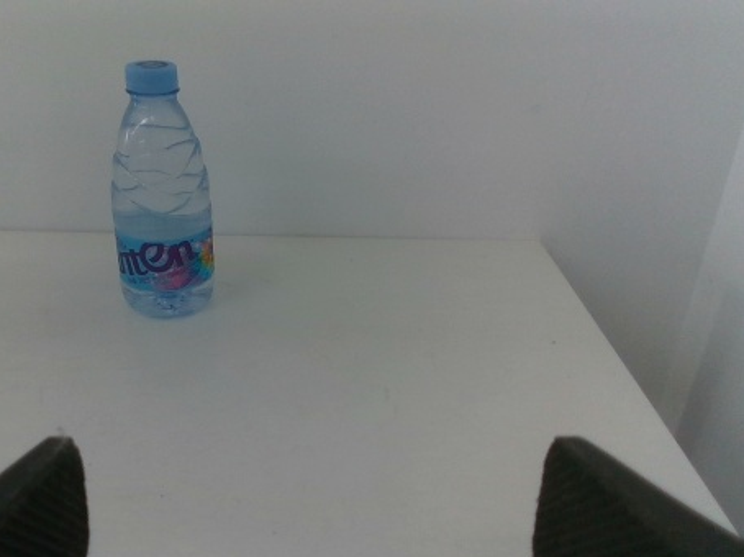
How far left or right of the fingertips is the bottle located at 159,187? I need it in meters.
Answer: Around 0.080 meters to the left.
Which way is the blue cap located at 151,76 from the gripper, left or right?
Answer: Confirmed: left.
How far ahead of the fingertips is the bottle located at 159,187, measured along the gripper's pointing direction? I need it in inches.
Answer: The bottle located at 159,187 is 14.6 inches ahead.
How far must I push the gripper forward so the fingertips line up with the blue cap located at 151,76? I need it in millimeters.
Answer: 377 millimeters.
